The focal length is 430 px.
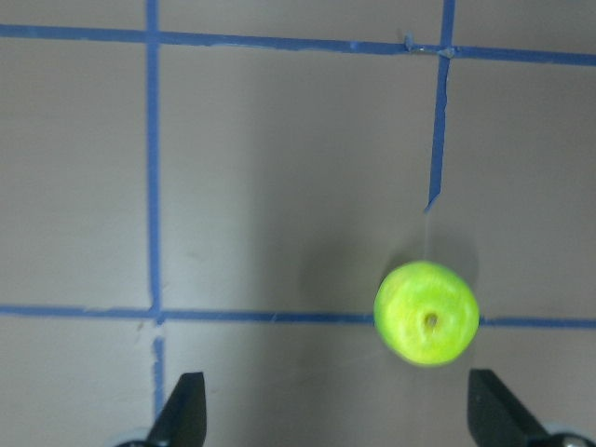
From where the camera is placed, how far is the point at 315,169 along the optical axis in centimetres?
37.3

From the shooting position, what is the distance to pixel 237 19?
1.173 ft

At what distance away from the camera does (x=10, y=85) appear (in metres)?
0.36

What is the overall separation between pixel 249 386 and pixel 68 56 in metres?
0.32

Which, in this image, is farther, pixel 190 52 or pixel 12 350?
pixel 12 350

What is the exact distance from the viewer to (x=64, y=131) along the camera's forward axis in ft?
1.19

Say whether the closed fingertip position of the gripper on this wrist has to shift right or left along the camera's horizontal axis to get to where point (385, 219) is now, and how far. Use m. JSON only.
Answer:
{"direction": "right", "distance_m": 0.062}

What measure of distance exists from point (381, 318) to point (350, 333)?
58 mm

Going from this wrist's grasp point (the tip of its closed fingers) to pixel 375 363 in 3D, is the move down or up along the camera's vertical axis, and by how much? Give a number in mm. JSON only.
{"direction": "down", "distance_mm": 69}

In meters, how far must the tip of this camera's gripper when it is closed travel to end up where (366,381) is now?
0.26

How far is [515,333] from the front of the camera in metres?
0.40

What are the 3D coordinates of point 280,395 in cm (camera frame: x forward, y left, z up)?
(39.6, 1.8, -15.6)

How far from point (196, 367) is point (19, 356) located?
0.16 m

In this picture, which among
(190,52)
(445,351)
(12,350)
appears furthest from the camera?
(12,350)

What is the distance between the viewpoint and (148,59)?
35.9 cm

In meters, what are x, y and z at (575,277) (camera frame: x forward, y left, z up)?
(0.390, -0.248, -0.048)

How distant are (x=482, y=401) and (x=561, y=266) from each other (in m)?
0.31

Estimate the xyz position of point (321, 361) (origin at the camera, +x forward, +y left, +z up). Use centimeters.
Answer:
(39.3, -1.9, -12.4)

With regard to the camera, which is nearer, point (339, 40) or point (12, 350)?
point (339, 40)

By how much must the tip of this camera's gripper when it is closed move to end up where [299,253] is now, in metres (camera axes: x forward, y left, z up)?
(0.220, 0.013, 0.032)

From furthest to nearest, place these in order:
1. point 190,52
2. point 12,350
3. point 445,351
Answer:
1. point 12,350
2. point 190,52
3. point 445,351

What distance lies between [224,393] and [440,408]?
20.0cm

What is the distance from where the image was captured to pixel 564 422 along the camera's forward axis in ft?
1.33

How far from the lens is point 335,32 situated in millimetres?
361

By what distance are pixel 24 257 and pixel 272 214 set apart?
0.719 ft

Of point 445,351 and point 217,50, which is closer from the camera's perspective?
point 445,351

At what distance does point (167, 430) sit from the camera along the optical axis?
11.2cm
